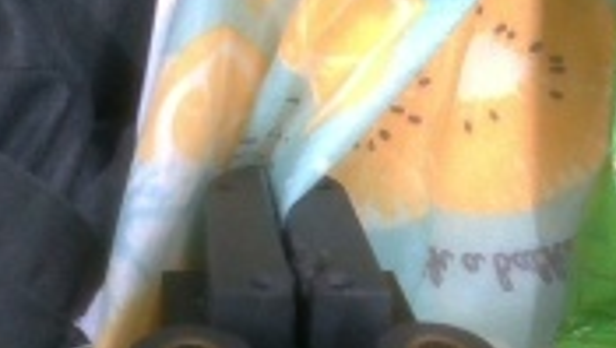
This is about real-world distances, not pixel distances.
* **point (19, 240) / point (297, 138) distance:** 114 mm
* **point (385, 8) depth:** 99 mm
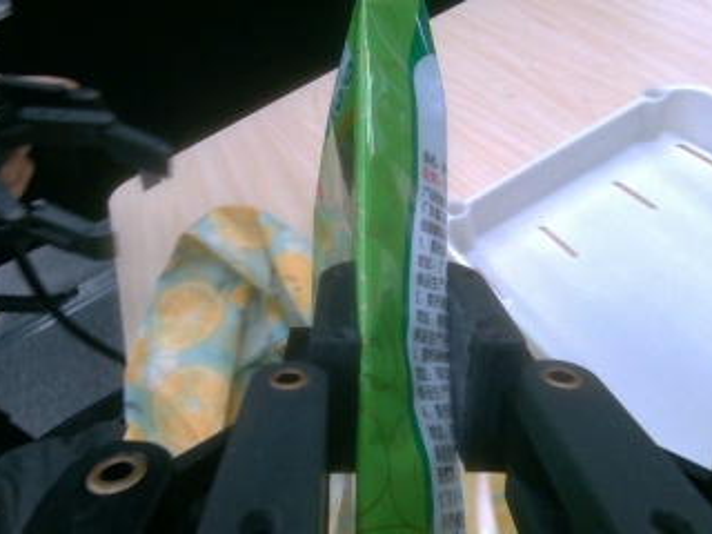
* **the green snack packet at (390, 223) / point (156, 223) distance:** 425 mm
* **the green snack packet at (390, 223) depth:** 84 mm
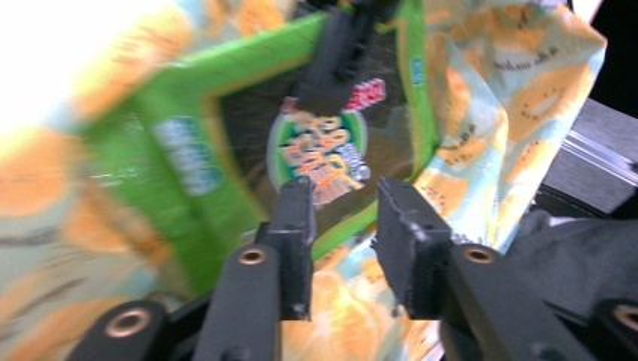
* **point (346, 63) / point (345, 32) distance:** 12 mm
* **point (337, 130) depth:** 158 mm
